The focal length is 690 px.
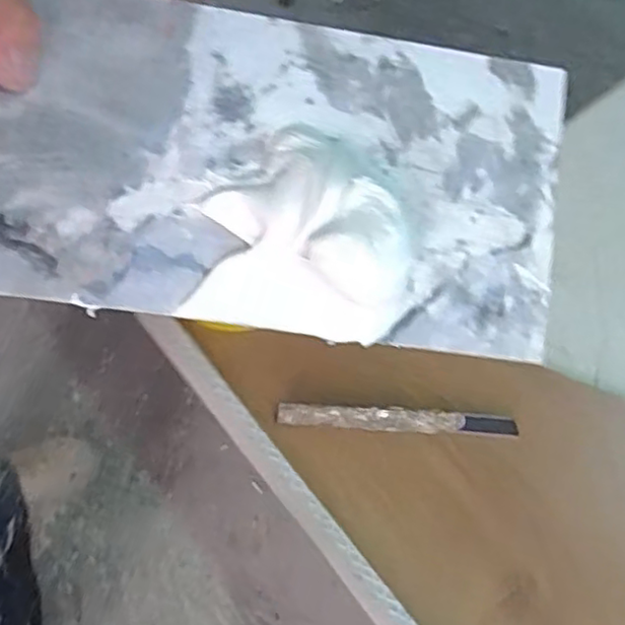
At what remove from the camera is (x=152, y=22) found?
0.318 metres

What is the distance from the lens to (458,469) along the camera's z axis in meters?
0.537

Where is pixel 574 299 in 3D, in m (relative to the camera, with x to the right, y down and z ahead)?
(0.233, -0.012, 0.636)

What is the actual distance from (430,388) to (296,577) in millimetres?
876

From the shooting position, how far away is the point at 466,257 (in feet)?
1.132

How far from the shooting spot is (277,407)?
1.730ft

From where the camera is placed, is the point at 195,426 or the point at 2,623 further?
the point at 195,426

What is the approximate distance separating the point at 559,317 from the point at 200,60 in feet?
1.389

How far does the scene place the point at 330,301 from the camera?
12.48 inches

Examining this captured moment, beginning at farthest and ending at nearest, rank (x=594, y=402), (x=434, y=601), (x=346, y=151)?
(x=594, y=402)
(x=434, y=601)
(x=346, y=151)

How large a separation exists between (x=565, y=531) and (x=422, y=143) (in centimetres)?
33.7

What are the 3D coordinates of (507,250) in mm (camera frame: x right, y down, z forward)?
(96, -31, 349)

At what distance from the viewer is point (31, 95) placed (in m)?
0.306

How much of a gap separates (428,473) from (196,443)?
0.917 metres

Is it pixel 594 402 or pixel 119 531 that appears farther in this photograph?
pixel 119 531

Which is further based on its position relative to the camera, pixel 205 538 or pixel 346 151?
pixel 205 538

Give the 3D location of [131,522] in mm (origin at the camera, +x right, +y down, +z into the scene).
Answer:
(-358, 410, 1330)

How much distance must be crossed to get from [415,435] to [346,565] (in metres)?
0.112

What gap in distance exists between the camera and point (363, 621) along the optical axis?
1263 millimetres

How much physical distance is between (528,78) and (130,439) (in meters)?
1.206

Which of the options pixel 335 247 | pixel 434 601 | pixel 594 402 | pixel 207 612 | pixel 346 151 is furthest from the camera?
pixel 207 612

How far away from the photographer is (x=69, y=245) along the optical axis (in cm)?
30.6

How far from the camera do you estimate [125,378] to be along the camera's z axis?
1427 millimetres
